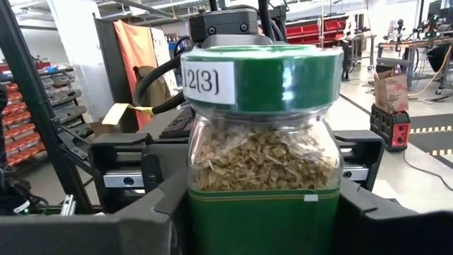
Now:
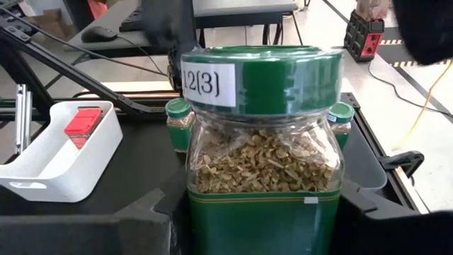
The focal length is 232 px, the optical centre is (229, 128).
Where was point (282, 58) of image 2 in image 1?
moved
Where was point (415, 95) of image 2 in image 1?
out of view
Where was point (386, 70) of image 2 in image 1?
[425, 159]
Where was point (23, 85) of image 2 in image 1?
[71, 195]
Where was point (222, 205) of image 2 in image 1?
moved
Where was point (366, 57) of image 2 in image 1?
[398, 146]
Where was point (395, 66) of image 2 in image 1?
[434, 155]
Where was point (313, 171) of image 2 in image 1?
on the gripper
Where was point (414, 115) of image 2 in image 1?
out of view
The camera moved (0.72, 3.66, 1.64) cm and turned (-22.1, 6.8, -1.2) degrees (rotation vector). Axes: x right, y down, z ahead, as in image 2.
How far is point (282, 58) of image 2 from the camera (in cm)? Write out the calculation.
Same point in image 1: it moved, so can't triangulate
Estimated depth ≈ 5.6 cm
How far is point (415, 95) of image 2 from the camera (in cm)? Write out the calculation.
Same point in image 1: out of view, so can't triangulate
Estimated depth ≈ 186.0 cm
